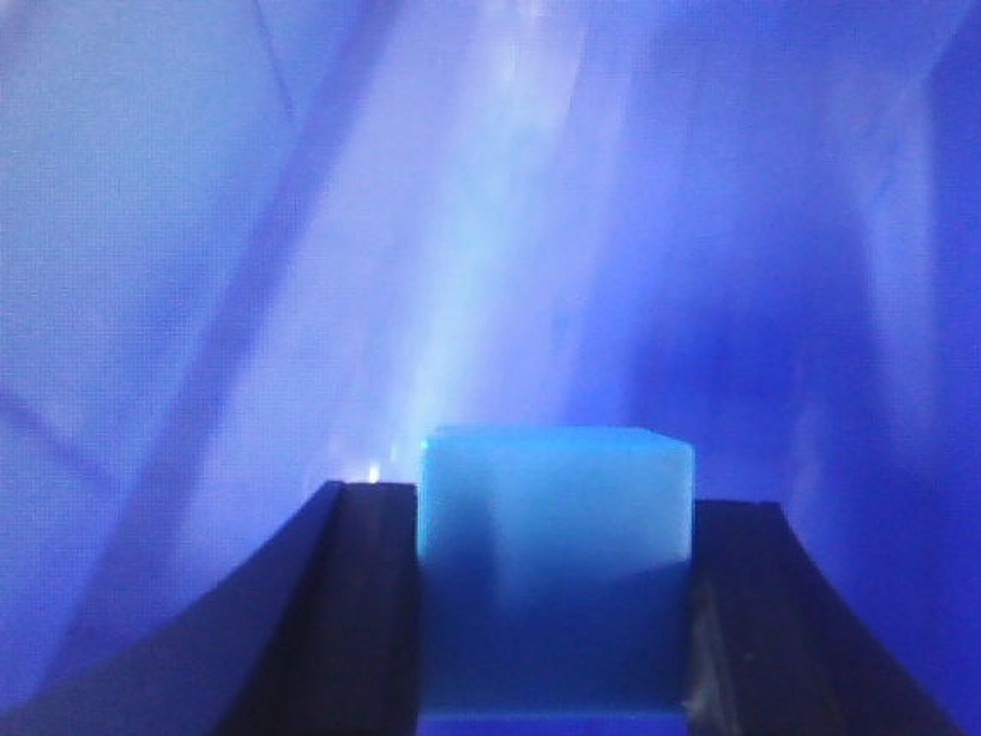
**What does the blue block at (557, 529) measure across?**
3.2cm.

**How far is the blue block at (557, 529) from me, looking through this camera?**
10.1cm.

